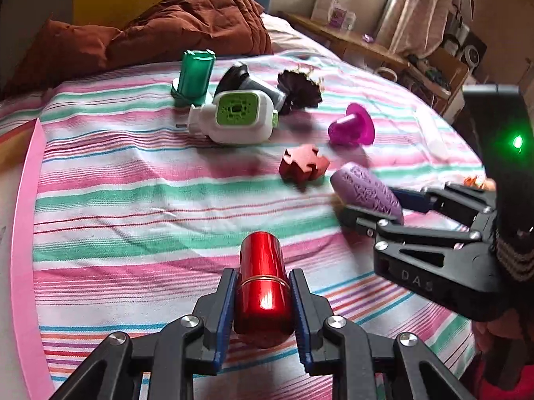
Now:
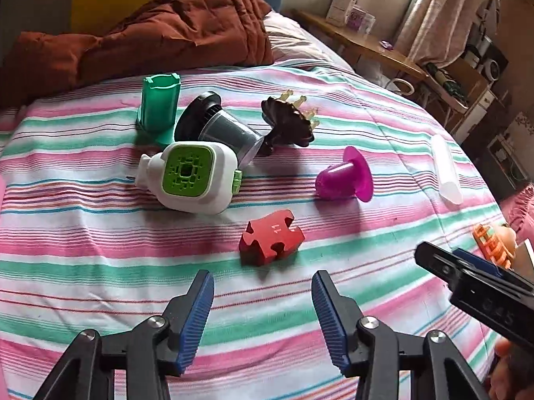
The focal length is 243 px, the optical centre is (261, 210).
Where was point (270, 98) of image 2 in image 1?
[285, 71]
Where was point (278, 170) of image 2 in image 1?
[296, 125]
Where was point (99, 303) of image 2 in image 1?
[162, 214]
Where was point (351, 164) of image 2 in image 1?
[356, 116]
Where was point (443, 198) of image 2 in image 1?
[432, 153]
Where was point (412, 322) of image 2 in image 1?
hidden
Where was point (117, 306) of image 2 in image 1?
[181, 214]
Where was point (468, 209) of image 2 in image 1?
[456, 164]
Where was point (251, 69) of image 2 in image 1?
[259, 57]
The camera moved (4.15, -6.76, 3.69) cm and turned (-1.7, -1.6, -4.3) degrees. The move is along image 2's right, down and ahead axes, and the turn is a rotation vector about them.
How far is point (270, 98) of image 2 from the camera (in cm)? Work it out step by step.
In image 1: (285, 71)
Lens distortion: too large to triangulate
Estimated depth ≈ 21.9 cm
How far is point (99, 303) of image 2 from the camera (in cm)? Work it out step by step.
In image 1: (162, 214)
Lens distortion: too large to triangulate
Estimated depth ≈ 12.5 cm
